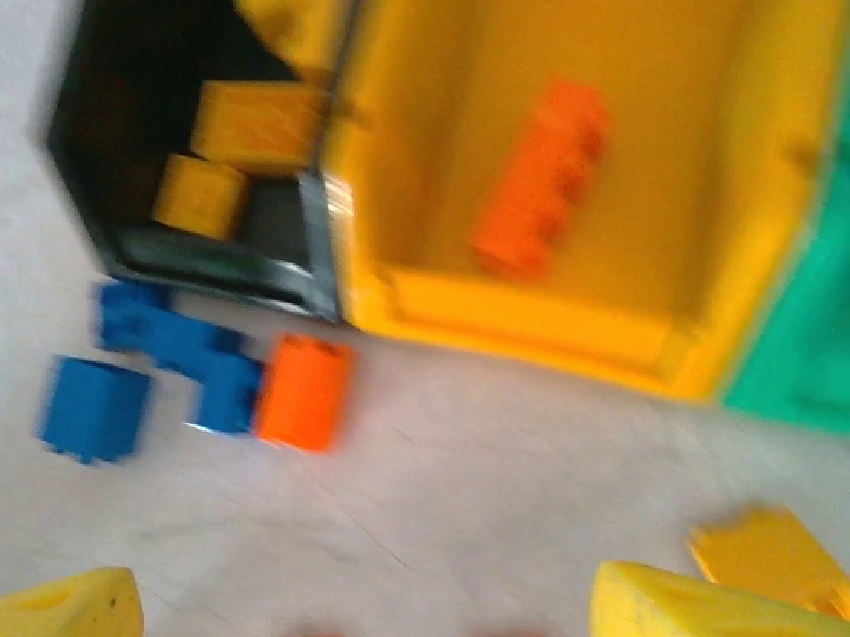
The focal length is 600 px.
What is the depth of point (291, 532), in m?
0.26
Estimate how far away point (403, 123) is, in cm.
19.2
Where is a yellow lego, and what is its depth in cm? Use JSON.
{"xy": [201, 195], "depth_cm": 26.7}
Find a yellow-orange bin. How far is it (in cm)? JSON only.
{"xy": [719, 88], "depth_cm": 21.3}
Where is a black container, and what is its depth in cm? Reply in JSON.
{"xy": [143, 54], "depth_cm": 24.8}
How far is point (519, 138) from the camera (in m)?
0.23
